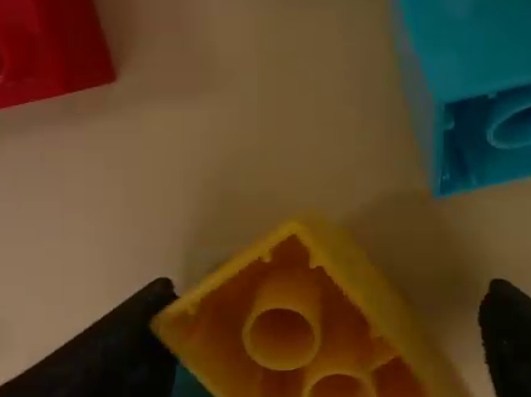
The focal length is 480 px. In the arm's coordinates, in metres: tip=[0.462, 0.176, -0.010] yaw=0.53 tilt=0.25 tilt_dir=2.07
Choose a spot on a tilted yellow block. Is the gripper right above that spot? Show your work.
Tilted yellow block: pixel (347, 318)
Where the gripper would land: (329, 306)
Gap right in the picture ≈ 0.004 m
Gap up in the picture ≈ 0.002 m
Picture right, in the arm's axes = (cos(yaw), sin(yaw)) = (cos(0.53), sin(0.53)) = (0.863, 0.506)
Picture up, in the arm's axes = (-sin(yaw), cos(yaw)) = (-0.506, 0.863)
Move = gap right × picture right + gap up × picture up = 0.004 × (0.863, 0.506) + 0.002 × (-0.506, 0.863) = (0.002, 0.004) m
Goal = tip + move = (0.462, 0.176) + (0.002, 0.004) = (0.464, 0.180) m
Length of the move = √(0.002² + 0.004²) = 0.004 m
Lined up (within 0.02 m)? 0.004 < 0.02, so yes
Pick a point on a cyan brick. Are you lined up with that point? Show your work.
Cyan brick: pixel (524, 10)
Where the gripper would land: (329, 306)
Gap right in the picture ≈ 0.028 m
Gap up in the picture ≈ 0.057 m
Picture right, in the arm's axes = (cos(yaw), sin(yaw)) = (cos(0.53), sin(0.53)) = (0.863, 0.506)
Picture up, in the arm's axes = (-sin(yaw), cos(yaw)) = (-0.506, 0.863)
Move = gap right × picture right + gap up × picture up = 0.028 × (0.863, 0.506) + 0.057 × (-0.506, 0.863) = (-0.005, 0.063) m
Goal = tip + move = (0.462, 0.176) + (-0.005, 0.063) = (0.457, 0.239) m
Length of the move = √((-0.005)² + 0.063²) = 0.063 m
Lined up (within 0.02 m)? 0.063 ≥ 0.02, so no
